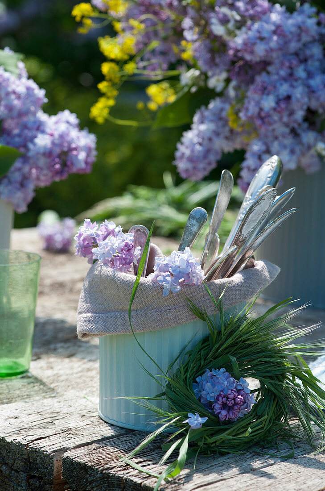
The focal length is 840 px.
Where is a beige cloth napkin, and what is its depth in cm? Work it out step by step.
Pixel: (152, 300)
Edge pixels: (78, 309), (275, 276)
Apparent size = sqrt((275 - 78)**2 + (309 - 276)**2) = 200 px
Physical size ~ 17.2 cm
Depth = focal length * physical size / apparent size = 840 * 17.2 / 200 = 72.2 cm
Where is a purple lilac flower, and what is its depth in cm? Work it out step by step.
Pixel: (207, 140)
Edge pixels: (183, 177), (230, 100)
Apparent size = sqrt((230 - 183)**2 + (177 - 100)**2) = 90 px
Physical size ~ 12.0 cm
Depth = focal length * physical size / apparent size = 840 * 12.0 / 90 = 112.0 cm
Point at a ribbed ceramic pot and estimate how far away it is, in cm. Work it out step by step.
Pixel: (134, 376)
Edge pixels: (99, 415), (240, 303)
Apparent size = sqrt((240 - 99)**2 + (415 - 303)**2) = 180 px
Physical size ~ 15.8 cm
Depth = focal length * physical size / apparent size = 840 * 15.8 / 180 = 73.7 cm
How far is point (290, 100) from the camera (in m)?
1.004
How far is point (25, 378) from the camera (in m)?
0.888
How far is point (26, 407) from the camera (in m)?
0.810
